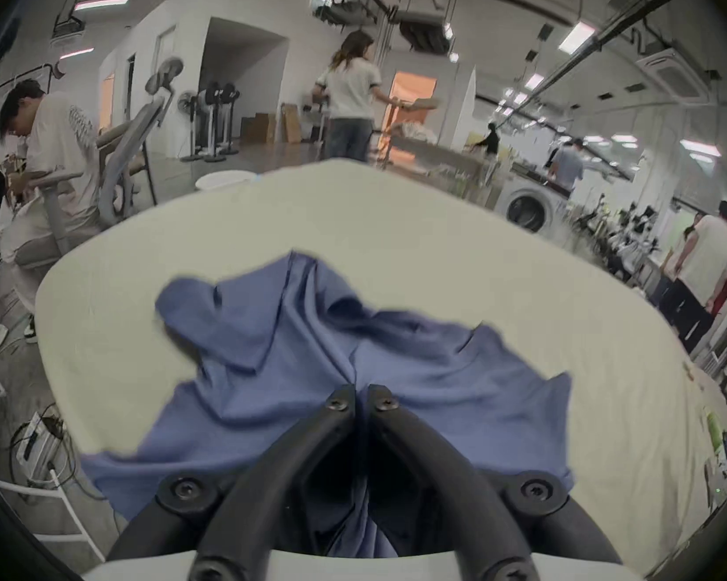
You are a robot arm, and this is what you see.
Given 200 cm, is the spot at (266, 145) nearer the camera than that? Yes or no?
no
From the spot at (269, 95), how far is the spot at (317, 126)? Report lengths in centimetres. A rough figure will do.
138 cm or so.
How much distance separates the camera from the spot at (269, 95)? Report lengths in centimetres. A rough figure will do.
Close to 384 cm.
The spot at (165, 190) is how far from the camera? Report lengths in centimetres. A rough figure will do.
182 cm, roughly.
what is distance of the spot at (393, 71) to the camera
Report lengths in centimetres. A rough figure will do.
Close to 488 cm.
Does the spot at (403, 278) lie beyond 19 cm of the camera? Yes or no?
yes
